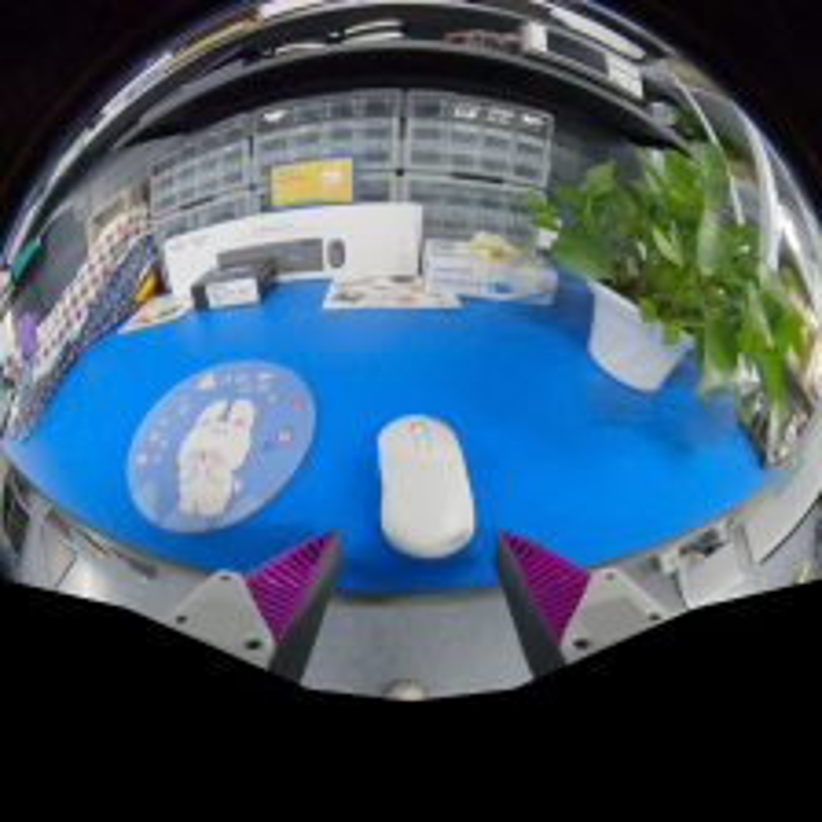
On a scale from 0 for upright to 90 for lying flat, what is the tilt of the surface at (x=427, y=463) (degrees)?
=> 85
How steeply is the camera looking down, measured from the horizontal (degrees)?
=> 44
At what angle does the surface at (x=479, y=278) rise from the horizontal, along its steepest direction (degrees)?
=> 90
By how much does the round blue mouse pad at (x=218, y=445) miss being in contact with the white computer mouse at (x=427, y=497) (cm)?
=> 6.1
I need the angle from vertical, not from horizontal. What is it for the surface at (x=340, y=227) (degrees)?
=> 2
